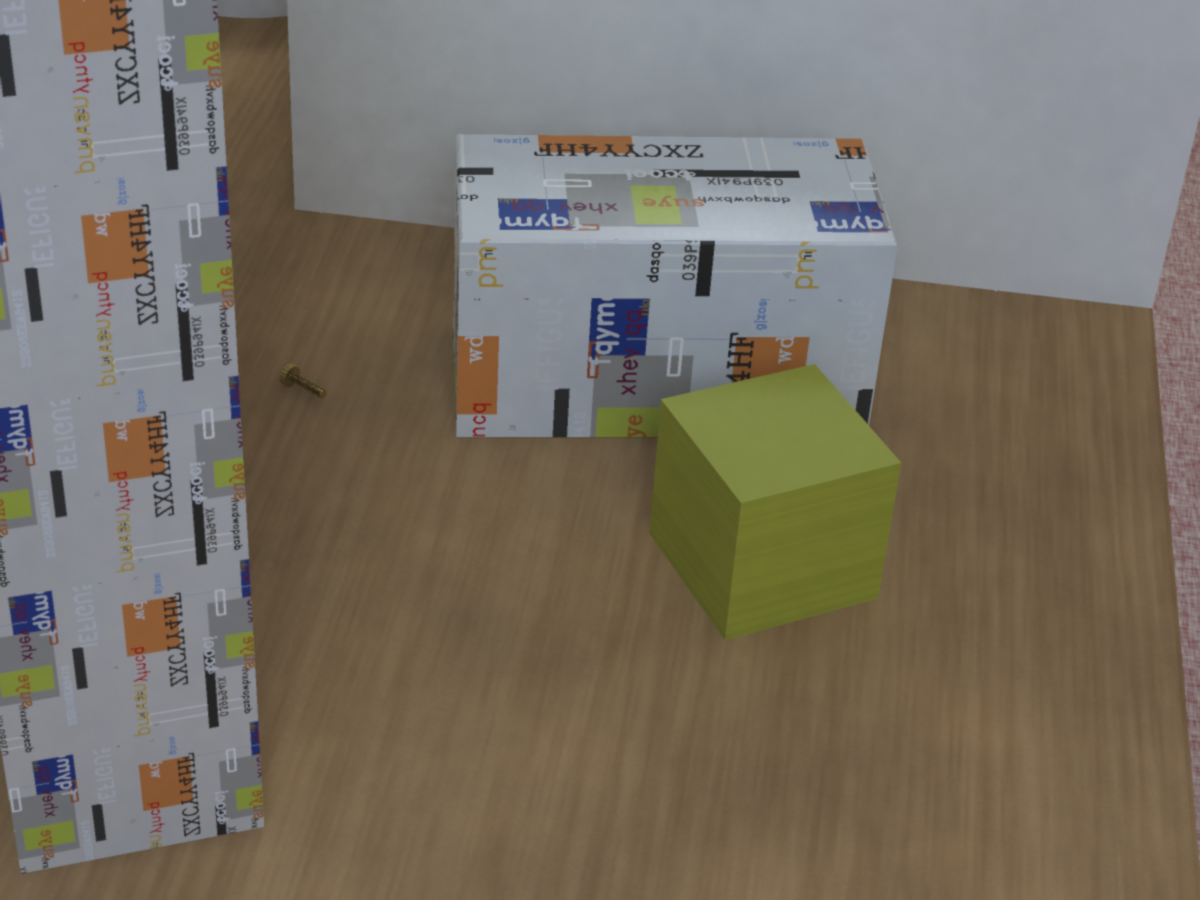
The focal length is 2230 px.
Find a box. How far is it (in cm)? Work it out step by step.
Position in the image: (658, 275)
Endpoints: (453, 285), (889, 290)
Span in pixels = √((889 − 453)² + (290 − 285)²) = 436 px
Actual span ≈ 12.9 cm
Distance from the camera = focal length × actual span ÷ span in pixels = 2230 × 12.9 ÷ 436 = 66.0 cm
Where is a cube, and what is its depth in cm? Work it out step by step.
Position in the image: (772, 499)
Endpoints: (747, 379), (802, 618)
Span in pixels = √((802 − 747)² + (618 − 379)²) = 245 px
Actual span ≈ 6.9 cm
Distance from the camera = focal length × actual span ÷ span in pixels = 2230 × 6.9 ÷ 245 = 62.8 cm
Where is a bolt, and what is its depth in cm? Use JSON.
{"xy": [294, 378], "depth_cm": 69.9}
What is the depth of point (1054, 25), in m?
0.707
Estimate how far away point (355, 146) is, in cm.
76.7
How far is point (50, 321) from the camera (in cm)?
44.9
